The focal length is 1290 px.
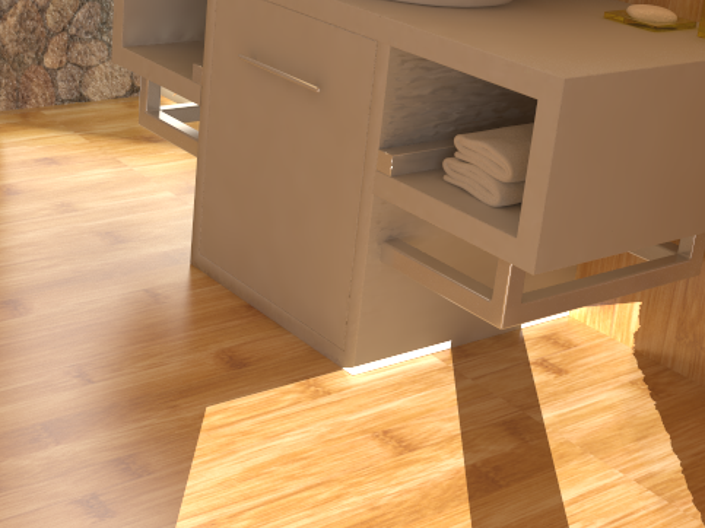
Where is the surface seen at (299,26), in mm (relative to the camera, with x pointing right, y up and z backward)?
(-82, 371, -2005)

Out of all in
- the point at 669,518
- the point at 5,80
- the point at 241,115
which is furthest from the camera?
the point at 5,80

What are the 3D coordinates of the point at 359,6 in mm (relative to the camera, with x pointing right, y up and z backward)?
(11, 381, -1900)

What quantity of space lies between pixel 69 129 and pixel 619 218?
166 centimetres

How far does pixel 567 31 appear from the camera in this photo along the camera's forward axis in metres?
1.87

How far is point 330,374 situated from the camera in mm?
2052

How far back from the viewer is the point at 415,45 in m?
1.81

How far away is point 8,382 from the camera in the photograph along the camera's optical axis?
75.3 inches

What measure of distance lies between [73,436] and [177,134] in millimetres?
776

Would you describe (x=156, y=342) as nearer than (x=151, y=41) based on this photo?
Yes

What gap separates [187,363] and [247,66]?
0.50 meters

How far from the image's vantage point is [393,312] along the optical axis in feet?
6.76

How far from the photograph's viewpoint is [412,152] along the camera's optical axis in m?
1.91

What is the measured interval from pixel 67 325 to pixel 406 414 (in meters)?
0.58

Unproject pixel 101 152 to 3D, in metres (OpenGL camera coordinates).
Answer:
(-0.57, 0.25, -2.92)

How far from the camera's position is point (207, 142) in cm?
227

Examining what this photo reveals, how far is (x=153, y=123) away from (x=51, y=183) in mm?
362

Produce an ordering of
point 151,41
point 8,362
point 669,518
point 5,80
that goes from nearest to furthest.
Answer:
1. point 669,518
2. point 8,362
3. point 151,41
4. point 5,80

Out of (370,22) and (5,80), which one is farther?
(5,80)

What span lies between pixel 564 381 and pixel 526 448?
0.24 metres

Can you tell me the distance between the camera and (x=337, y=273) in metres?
2.04

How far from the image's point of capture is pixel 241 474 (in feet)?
5.77

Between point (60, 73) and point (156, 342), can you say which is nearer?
point (156, 342)
